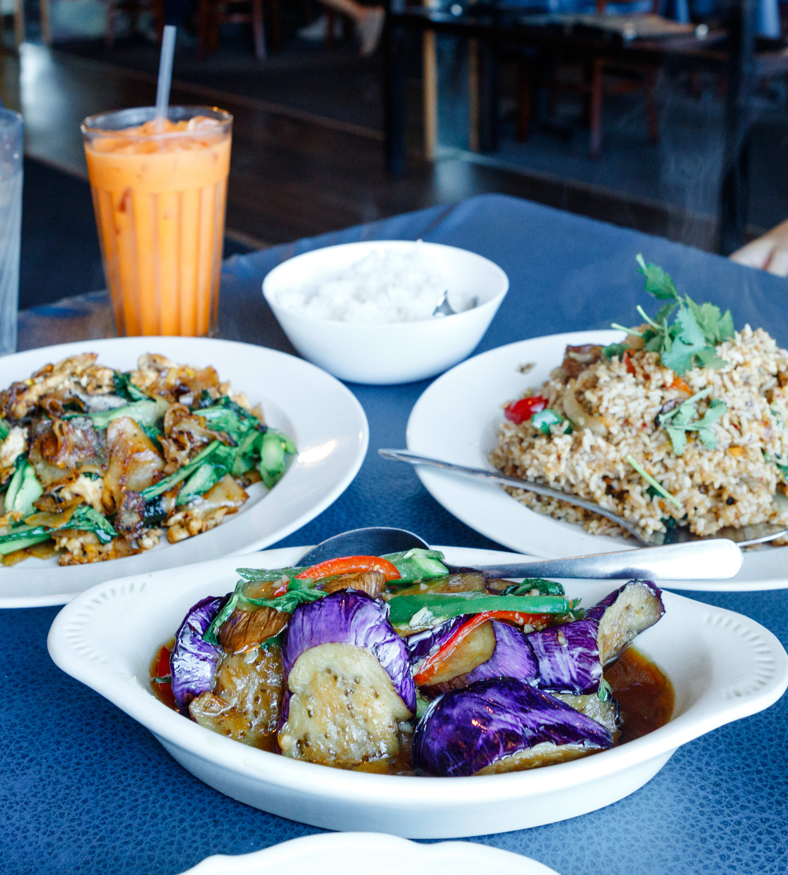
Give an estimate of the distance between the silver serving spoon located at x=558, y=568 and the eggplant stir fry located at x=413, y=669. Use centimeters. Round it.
About 8 centimeters.

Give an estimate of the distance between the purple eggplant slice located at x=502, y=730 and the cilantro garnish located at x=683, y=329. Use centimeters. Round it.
About 27 centimeters.

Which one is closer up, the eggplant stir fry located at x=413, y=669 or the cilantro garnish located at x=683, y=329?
The eggplant stir fry.

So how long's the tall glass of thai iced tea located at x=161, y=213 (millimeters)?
About 146 millimeters.

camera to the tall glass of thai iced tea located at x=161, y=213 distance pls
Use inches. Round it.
About 33 inches.

